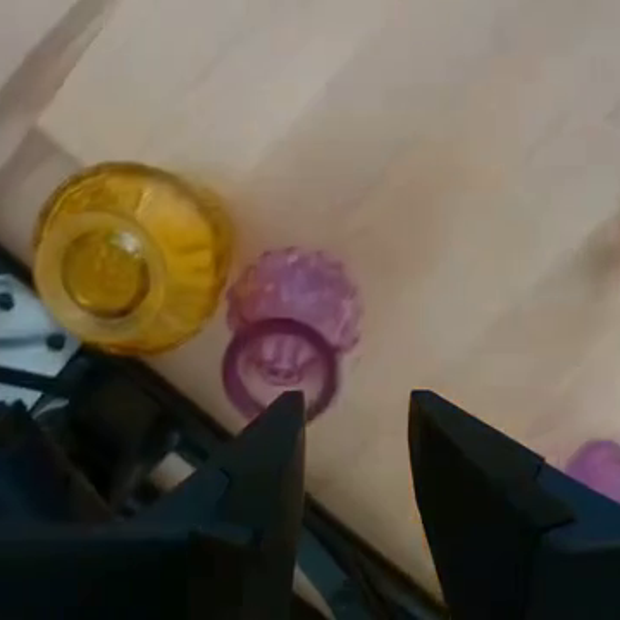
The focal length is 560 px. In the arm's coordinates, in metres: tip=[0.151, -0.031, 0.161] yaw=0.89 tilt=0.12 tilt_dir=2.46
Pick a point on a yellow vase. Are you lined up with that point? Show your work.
Yellow vase: at (130, 259)
Spot straight below the gripper: (326, 284)
Error right in the image ≈ -0.066 m
Error up in the image ≈ 0.020 m
Image right, in the arm's axes = (cos(yaw), sin(yaw)) = (cos(0.89), sin(0.89)) = (0.629, 0.777)
Image up, in the arm's axes = (-sin(yaw), cos(yaw)) = (-0.777, 0.629)
Move = error right × image right + error up × image up = -0.066 × (0.629, 0.777) + 0.020 × (-0.777, 0.629) = (-0.057, -0.039) m
Target = tip + move = (0.151, -0.031) + (-0.057, -0.039) = (0.094, -0.070) m
Distance to move = √((-0.057)² + (-0.039)²) = 0.069 m
Lined up (within 0.02 m)? 0.069 ≥ 0.02, so no
